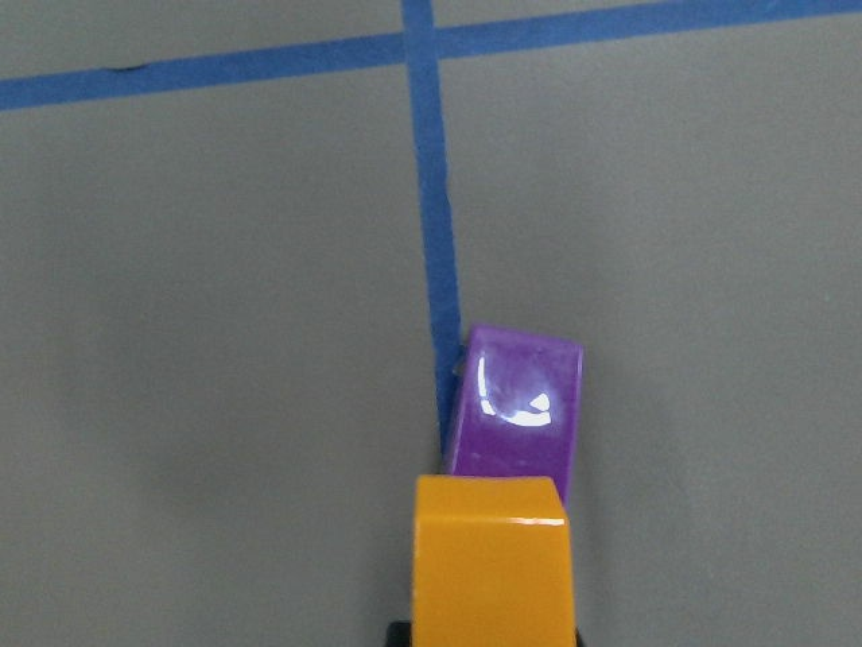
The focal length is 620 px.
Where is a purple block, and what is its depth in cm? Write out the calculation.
Pixel: (519, 396)
Edge pixels: (456, 398), (577, 423)
Size in the image = √((577 − 456)² + (423 − 398)²) = 124 px
True size ≈ 3.4 cm
Depth = focal length × true size ÷ size in the image = 620 × 3.4 ÷ 124 = 17.0 cm
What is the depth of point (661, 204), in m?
0.192
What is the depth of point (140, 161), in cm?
20.1
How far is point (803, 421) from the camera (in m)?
0.190
